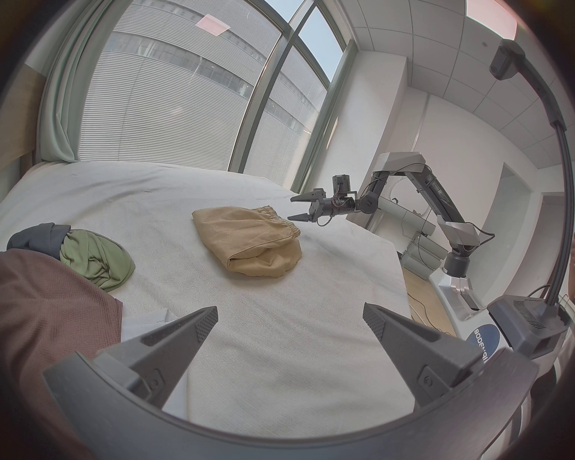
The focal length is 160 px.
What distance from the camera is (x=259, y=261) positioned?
0.953 ft

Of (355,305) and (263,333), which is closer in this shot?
(263,333)

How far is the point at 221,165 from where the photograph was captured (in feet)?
4.443

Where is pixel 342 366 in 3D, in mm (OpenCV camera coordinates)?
(80, 197, 171)

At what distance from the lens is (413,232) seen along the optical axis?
2141 millimetres

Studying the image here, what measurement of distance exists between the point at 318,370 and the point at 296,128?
2.185 m

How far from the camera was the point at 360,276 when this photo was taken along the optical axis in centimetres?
43.5

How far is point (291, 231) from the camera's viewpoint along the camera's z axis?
412mm

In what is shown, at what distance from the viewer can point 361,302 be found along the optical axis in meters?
0.325

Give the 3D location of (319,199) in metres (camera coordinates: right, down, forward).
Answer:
(0.093, -0.088, 0.440)

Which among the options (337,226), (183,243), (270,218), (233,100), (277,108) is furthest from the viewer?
(277,108)

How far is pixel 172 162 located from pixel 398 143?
10.048ft

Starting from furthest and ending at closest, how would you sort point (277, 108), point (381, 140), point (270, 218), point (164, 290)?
point (381, 140) → point (277, 108) → point (270, 218) → point (164, 290)

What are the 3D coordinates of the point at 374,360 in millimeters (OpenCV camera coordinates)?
(146, 217, 189)

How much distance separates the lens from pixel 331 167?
203.1cm

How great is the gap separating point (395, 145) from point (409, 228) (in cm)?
140.1

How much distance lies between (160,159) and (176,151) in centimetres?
14.1

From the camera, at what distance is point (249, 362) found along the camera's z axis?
149 mm

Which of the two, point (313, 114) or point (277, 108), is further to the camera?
point (313, 114)

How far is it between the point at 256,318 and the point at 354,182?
6.912 ft

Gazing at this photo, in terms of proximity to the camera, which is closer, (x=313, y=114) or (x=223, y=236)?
(x=223, y=236)

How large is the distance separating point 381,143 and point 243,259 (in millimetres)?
2352

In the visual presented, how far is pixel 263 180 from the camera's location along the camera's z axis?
1457 mm
